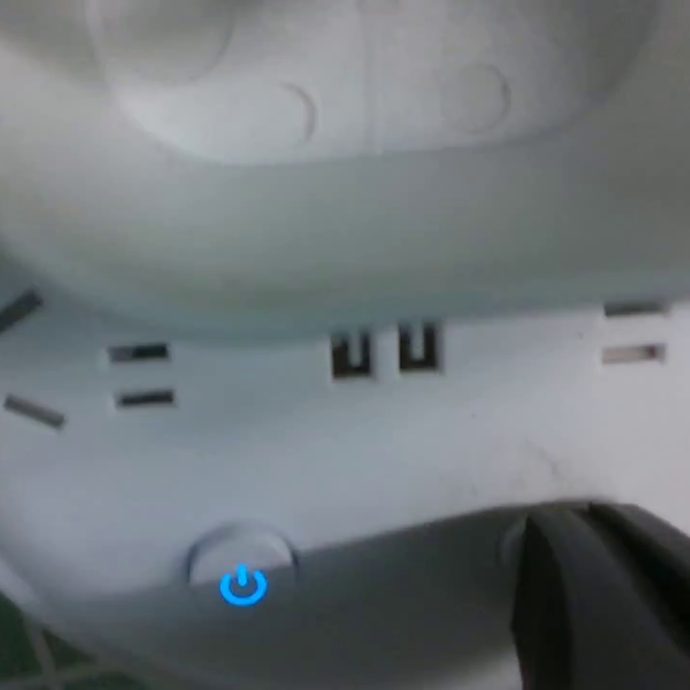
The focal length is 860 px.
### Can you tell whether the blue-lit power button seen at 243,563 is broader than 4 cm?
nope

